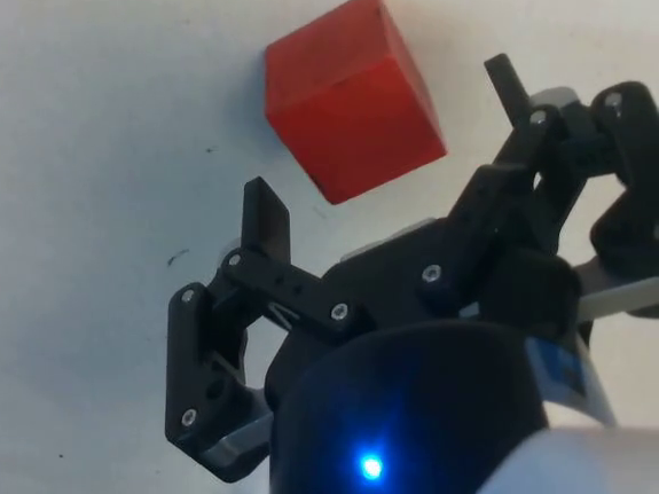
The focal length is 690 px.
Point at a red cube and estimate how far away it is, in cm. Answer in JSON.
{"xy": [353, 95], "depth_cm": 23.5}
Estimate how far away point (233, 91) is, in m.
0.291
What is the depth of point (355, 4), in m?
0.261
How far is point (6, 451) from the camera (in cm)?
47.8
